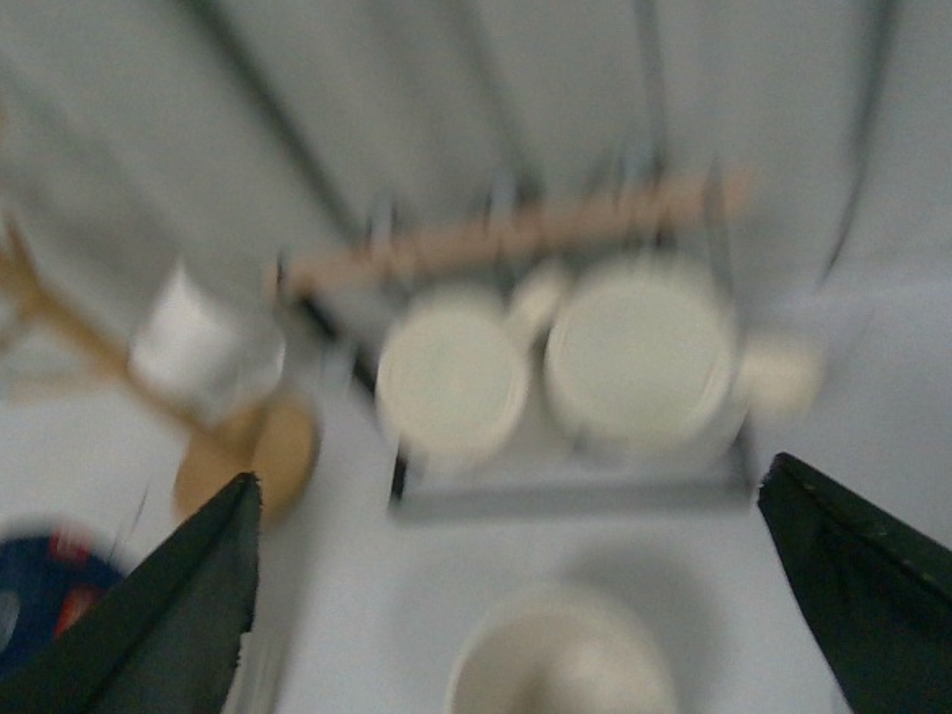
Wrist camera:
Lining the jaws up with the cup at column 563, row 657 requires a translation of 5.3 centimetres right and 21.3 centimetres down.
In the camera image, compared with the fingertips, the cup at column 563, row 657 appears lower.
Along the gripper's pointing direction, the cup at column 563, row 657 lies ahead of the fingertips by 10.8 centimetres.
